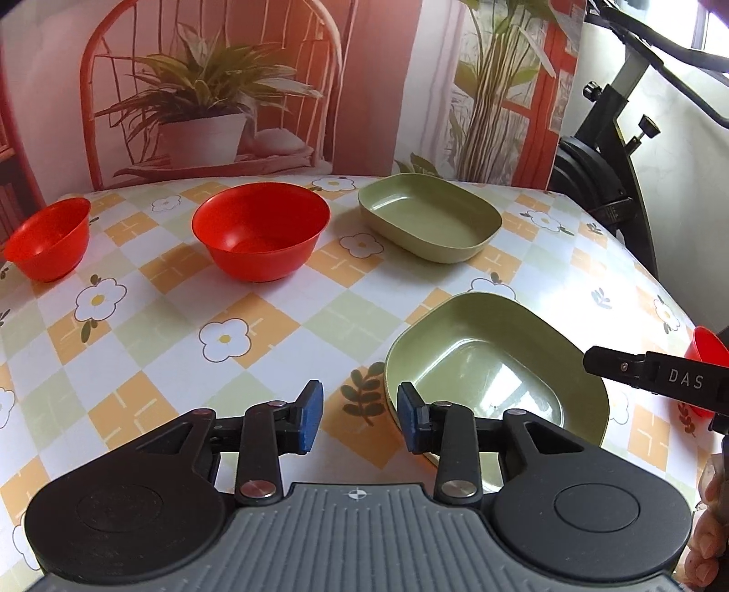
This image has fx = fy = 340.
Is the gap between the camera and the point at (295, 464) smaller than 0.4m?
Yes.
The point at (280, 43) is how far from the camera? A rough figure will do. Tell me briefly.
0.38m or so.
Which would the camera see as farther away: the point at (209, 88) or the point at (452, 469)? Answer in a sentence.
The point at (209, 88) lies farther out.
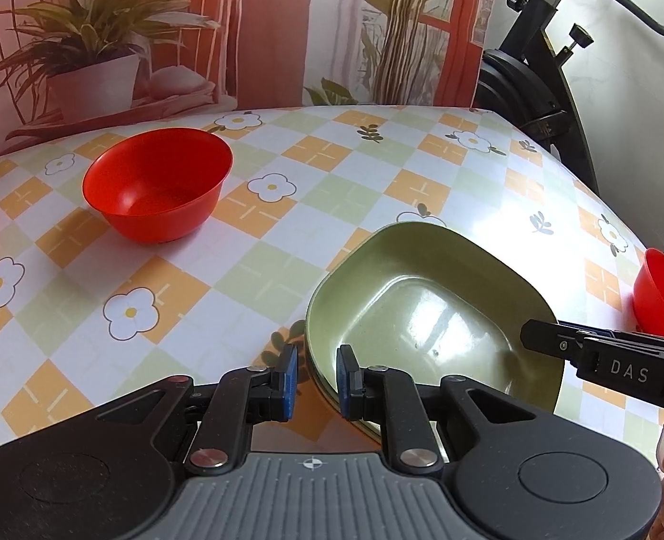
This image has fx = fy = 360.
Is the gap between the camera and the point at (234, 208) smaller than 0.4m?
Yes.
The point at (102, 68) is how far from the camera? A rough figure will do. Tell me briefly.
0.36m or so.
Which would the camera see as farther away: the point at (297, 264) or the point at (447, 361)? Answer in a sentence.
The point at (297, 264) lies farther out.
